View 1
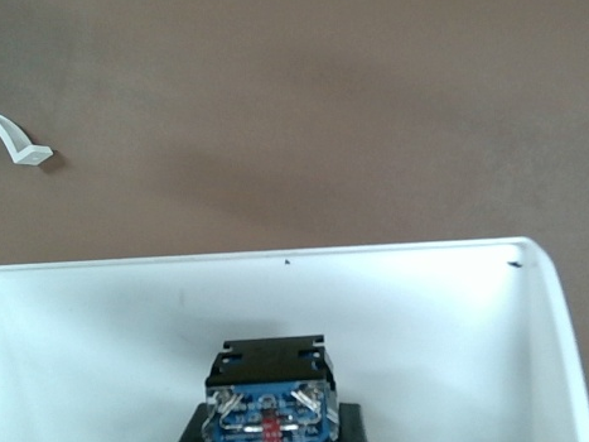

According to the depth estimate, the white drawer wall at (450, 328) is 191 millimetres from the camera.
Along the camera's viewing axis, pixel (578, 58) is 376 millimetres out.
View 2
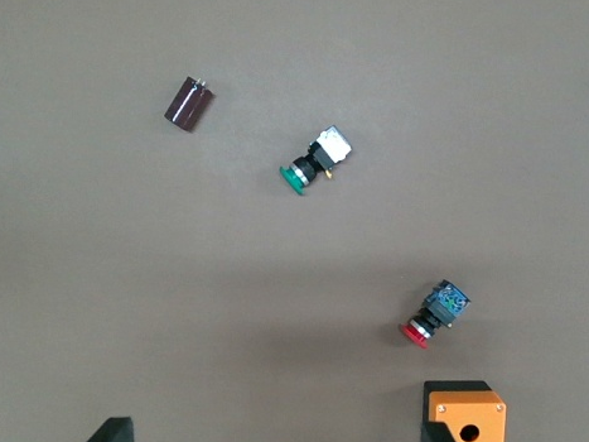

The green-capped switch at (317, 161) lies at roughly 534 millimetres from the camera.
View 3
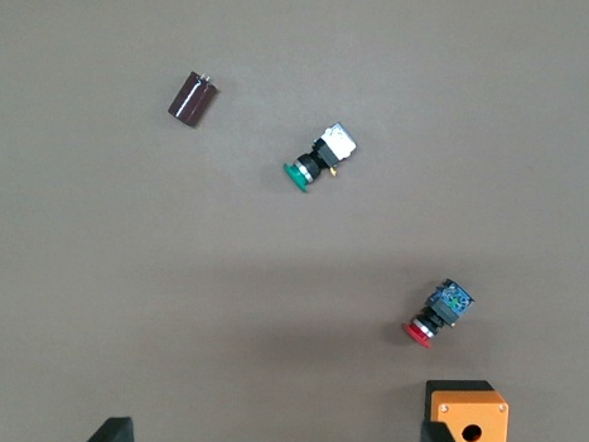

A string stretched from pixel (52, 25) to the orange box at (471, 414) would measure 623 millimetres.
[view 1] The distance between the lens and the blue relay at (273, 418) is 133 millimetres.
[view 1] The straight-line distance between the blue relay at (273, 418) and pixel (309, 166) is 306 millimetres.
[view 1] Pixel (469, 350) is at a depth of 190 millimetres.
